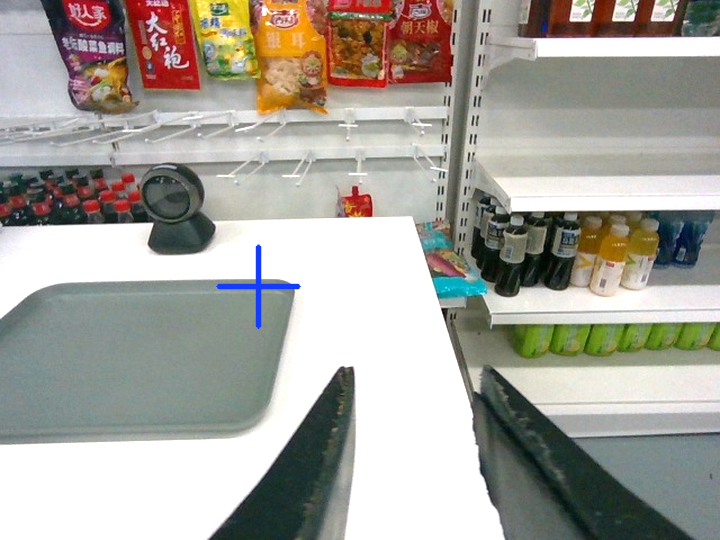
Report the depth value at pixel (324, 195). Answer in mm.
1248mm.
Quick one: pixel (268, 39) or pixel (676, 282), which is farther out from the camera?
Pixel (676, 282).
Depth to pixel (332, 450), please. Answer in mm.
75mm.
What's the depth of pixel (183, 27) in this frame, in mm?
998mm.
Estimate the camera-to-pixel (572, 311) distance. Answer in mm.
1087mm.
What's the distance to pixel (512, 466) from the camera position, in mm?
81mm.
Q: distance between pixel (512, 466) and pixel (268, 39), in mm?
1119mm.
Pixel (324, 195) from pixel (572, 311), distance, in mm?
705mm.
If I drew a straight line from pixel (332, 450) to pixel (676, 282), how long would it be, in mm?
1367mm.
